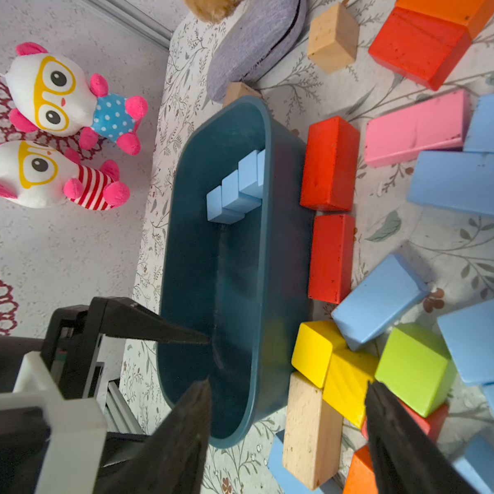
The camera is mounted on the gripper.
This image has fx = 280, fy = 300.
Q1. If a plate must go to the right of both the blue cube seen at (493, 345) and the green cube seen at (416, 371) in the image, which one must it go beside, the green cube seen at (416, 371) or the blue cube seen at (493, 345)?
A1. The blue cube.

Q2. Moving the green cube seen at (416, 371) only sideways to close the gap with the blue cube seen at (493, 345), does it go right or left?
A2. Right.

